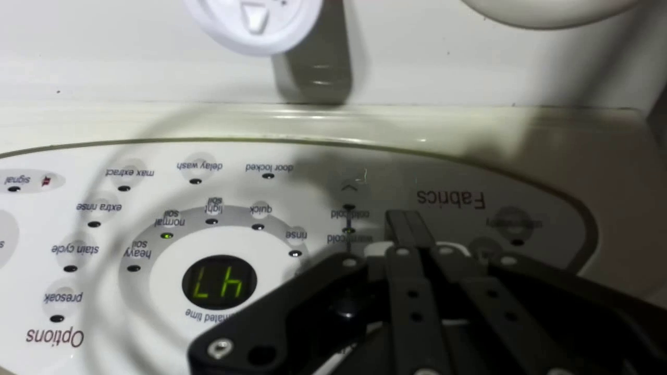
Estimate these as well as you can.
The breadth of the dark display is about 0.034 m.
